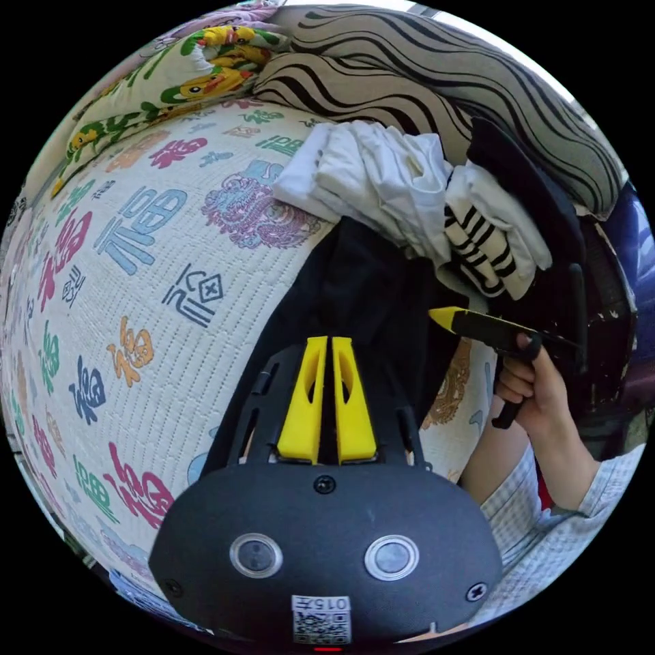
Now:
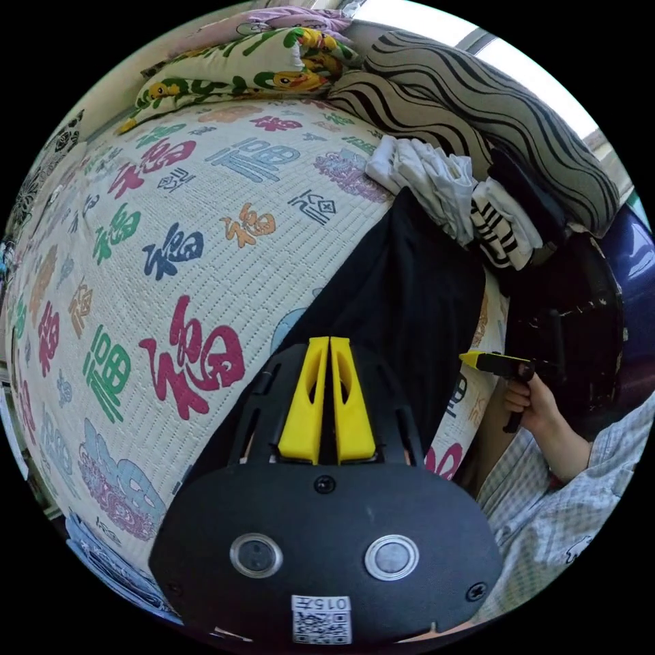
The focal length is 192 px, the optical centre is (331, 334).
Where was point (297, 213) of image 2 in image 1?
[173, 318]
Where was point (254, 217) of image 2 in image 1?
[132, 340]
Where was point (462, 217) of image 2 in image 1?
[431, 238]
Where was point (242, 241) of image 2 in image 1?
[129, 379]
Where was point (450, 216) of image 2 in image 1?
[412, 238]
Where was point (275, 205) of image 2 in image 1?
[149, 312]
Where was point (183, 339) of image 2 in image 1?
[127, 480]
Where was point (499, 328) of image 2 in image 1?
[487, 370]
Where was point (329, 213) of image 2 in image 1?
[214, 300]
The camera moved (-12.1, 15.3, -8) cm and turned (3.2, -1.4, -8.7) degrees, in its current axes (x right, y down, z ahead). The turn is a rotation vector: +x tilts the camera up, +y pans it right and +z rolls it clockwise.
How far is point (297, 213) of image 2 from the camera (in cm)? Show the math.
In image 1: (173, 318)
Lens distortion: too large to triangulate
Depth by eye ≈ 26.4 cm
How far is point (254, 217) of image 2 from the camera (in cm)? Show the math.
In image 1: (132, 340)
Lens distortion: too large to triangulate
Depth by eye ≈ 24.2 cm
